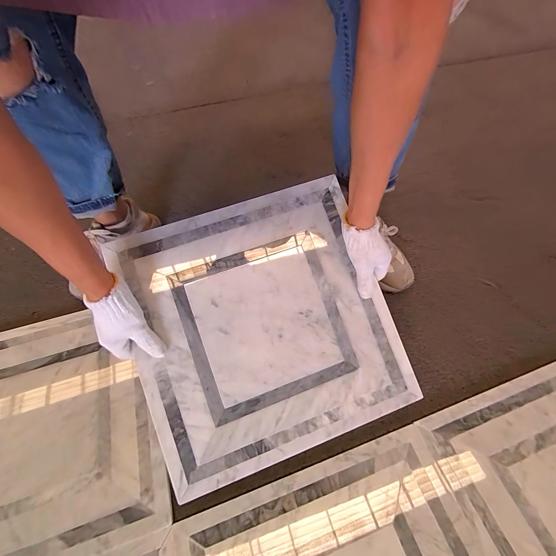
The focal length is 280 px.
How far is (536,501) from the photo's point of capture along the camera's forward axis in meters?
0.409

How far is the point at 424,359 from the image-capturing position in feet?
1.748

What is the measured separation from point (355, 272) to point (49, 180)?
16.13 inches

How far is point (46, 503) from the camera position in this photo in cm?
41.2

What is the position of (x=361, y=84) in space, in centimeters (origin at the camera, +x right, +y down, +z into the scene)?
(8.4, -19.4, 27.8)

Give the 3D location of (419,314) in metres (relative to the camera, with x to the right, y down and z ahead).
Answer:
(0.297, 0.077, 0.580)

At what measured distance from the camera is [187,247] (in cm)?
44.1

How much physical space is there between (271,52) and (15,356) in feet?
4.223

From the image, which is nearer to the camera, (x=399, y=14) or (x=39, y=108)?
(x=399, y=14)

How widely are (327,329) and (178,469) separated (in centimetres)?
29.9

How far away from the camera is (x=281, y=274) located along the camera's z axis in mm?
452

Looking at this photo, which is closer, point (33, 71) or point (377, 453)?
point (33, 71)

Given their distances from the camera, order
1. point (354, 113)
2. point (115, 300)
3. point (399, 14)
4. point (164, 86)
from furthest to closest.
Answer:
point (164, 86) > point (115, 300) > point (354, 113) > point (399, 14)

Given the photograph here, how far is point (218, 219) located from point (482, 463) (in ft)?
1.859

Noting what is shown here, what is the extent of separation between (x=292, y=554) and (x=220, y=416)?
0.206 m

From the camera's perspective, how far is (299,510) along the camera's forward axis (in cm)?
40.5

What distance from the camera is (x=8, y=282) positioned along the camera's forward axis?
61.3cm

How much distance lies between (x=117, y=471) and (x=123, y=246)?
0.353m

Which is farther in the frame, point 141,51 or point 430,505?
point 141,51

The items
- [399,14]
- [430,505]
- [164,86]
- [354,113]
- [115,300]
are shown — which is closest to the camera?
[399,14]

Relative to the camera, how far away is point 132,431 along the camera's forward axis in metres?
0.460

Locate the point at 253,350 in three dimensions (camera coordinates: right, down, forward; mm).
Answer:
(-37, 113, 429)

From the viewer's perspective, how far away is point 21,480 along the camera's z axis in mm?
428
